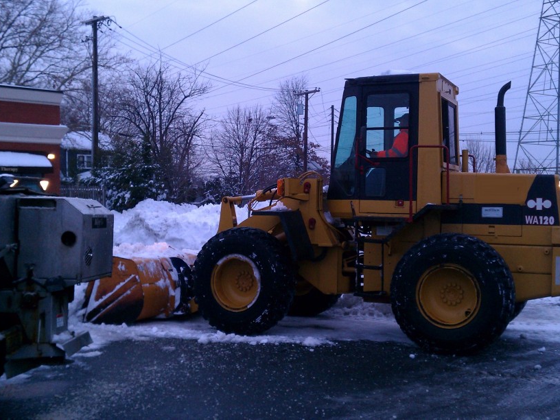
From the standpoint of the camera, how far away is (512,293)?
271 inches

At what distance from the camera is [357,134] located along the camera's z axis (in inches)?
319

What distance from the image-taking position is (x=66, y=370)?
6610mm

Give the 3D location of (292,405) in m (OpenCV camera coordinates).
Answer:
(0.11, 1.69, 5.57)

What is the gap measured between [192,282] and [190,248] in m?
5.12

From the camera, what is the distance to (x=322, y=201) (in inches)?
332

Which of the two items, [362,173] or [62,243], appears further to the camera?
[362,173]

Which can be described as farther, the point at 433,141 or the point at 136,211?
the point at 136,211

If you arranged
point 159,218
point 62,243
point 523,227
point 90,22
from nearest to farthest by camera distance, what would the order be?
point 62,243
point 523,227
point 159,218
point 90,22

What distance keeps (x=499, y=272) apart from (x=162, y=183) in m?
19.7

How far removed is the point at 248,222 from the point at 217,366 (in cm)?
250

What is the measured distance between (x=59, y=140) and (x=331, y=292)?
10132 mm

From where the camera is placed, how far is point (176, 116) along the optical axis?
1267 inches

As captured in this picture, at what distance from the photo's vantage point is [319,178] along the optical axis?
8479 millimetres

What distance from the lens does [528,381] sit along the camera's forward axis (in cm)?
620

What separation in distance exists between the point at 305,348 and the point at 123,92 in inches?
1126

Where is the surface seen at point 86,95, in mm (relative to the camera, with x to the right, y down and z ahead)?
(-11148, -6572, 37246)

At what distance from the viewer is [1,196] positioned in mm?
5208

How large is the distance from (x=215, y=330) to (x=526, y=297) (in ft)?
12.6

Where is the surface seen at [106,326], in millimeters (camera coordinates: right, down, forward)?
(-2250, 1510, 8407)

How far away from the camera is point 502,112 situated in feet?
26.8

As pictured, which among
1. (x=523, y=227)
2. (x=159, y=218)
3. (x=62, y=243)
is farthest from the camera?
(x=159, y=218)

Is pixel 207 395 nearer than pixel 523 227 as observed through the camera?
Yes
